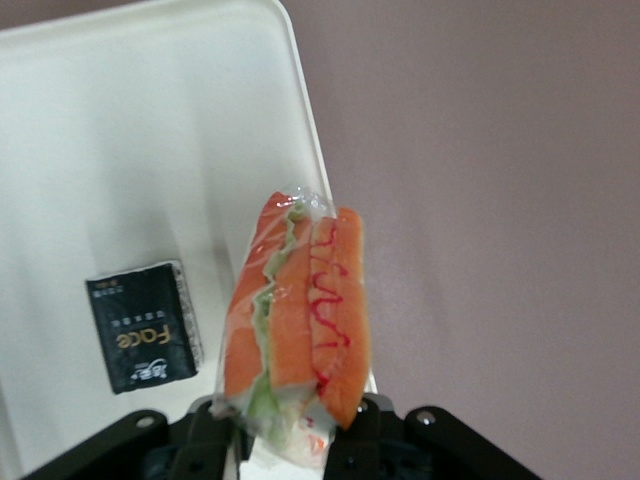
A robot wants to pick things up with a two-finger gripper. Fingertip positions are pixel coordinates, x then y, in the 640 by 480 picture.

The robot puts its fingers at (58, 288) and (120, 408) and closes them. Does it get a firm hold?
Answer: No

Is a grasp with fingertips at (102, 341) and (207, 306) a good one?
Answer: Yes

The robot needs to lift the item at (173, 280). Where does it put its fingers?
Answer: [[153, 253], [166, 386]]

